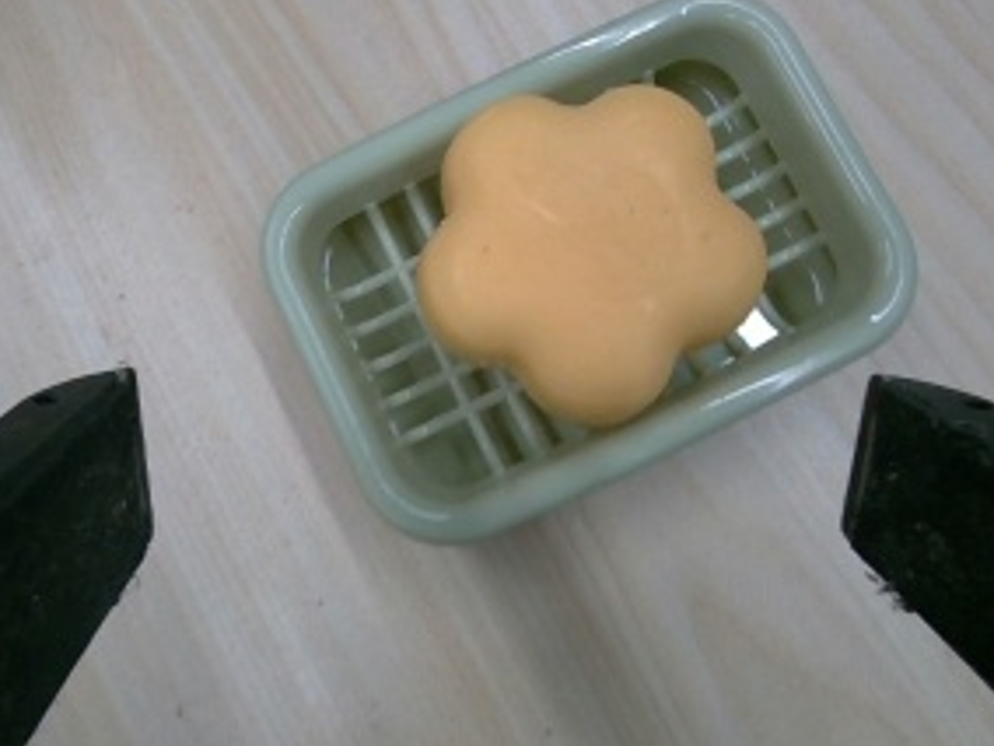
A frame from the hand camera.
(1) Quick one: depth of the pale green soap dish seen at x=341, y=334, in inches? If it isn't there, say "None".
Solution: ~6.4 in
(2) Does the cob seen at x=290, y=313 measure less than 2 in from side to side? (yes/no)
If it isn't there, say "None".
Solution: None
